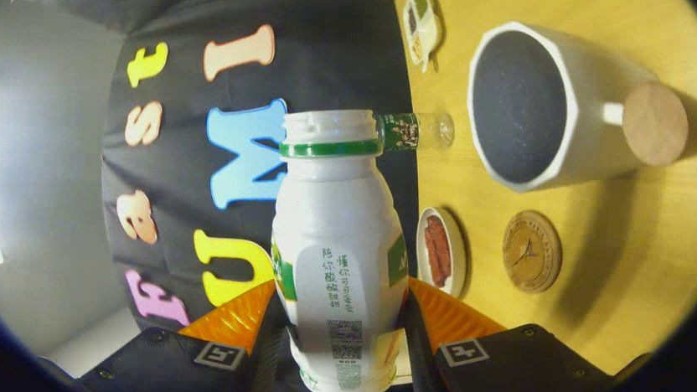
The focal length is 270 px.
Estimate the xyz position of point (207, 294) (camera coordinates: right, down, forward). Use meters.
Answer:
(-0.450, 0.376, 0.753)

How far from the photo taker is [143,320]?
30.81 inches

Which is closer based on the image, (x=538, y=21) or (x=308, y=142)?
(x=308, y=142)

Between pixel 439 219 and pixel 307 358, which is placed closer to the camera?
pixel 307 358

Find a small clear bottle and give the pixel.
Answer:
(418, 131)

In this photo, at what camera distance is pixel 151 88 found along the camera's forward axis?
684mm

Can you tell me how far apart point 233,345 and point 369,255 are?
0.062m

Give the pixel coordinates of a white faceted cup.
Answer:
(539, 105)

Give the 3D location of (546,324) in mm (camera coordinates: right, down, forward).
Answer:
(160, 126, 156)

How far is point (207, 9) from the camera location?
61.7cm

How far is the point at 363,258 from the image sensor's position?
93 mm

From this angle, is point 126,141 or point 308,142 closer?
point 308,142

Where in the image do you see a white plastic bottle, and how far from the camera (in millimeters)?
(338, 235), 92 millimeters

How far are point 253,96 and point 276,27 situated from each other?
0.847ft

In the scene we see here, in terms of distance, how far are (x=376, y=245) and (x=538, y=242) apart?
0.562ft

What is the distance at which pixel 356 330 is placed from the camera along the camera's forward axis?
101mm

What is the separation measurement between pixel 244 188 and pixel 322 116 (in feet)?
2.211

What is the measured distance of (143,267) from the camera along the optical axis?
75.4 cm

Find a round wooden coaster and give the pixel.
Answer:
(532, 251)

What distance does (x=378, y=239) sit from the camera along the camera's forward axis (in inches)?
3.78

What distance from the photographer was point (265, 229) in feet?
2.355
